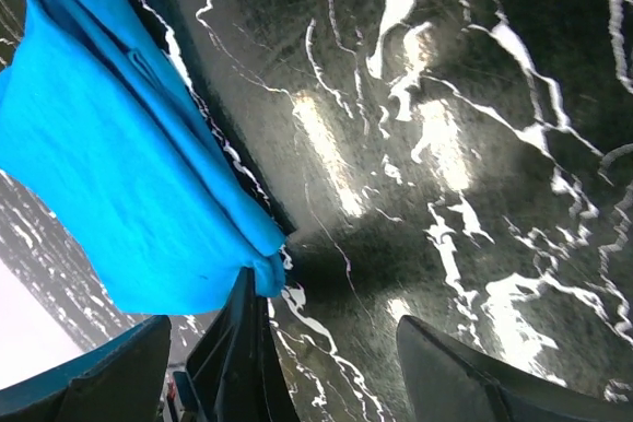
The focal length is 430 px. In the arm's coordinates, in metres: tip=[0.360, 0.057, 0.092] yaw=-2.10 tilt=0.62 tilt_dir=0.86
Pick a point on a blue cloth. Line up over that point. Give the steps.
Blue cloth: at (100, 130)
Where the gripper would land: (388, 204)
Offset right in the picture ~ -0.165 m
Offset up in the picture ~ 0.005 m
Picture right, in the arm's axes = (cos(yaw), sin(yaw)) = (cos(-2.10), sin(-2.10)) = (-0.505, -0.863)
Picture up, in the arm's axes = (-sin(yaw), cos(yaw)) = (0.863, -0.505)
Move = offset right * picture right + offset up * picture up = -0.165 * (-0.505, -0.863) + 0.005 * (0.863, -0.505) = (0.088, 0.140) m
Target = tip + move = (0.360, 0.057) + (0.088, 0.140) = (0.448, 0.197) m
Distance to move = sqrt(0.088**2 + 0.140**2) = 0.165 m
Lined up to begin with (within 0.02 m)? 0.165 >= 0.02, so no
